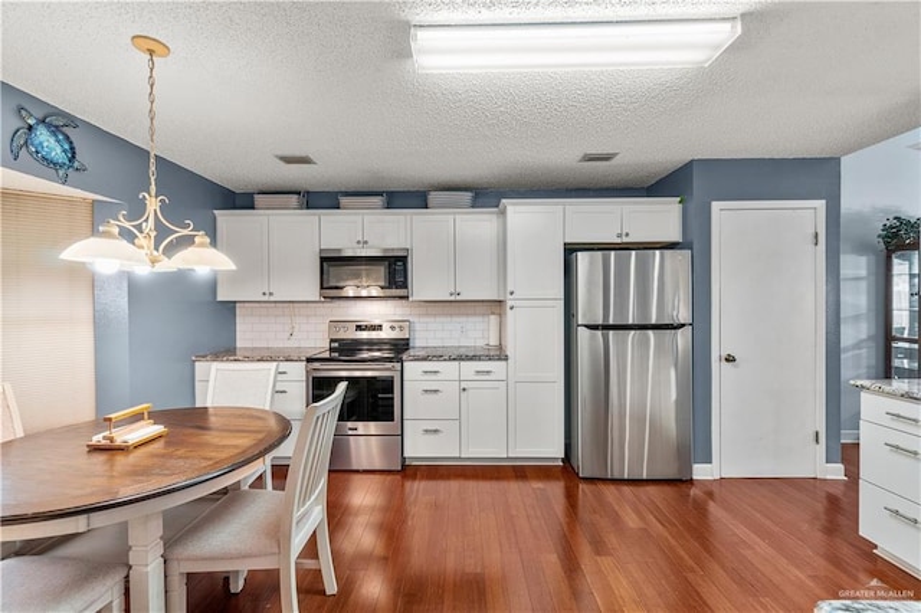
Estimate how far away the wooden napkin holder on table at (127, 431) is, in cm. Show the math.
Opposite edges: (89, 449), (162, 425)
Physical size ~ 30.4 cm
Size in pixels = sqrt((162 - 89)**2 + (449 - 425)**2) = 77 px
Focal length ~ 440 px
Distance from the camera = focal length * physical size / size in pixels = 440 * 30.4 / 77 = 173.7 cm
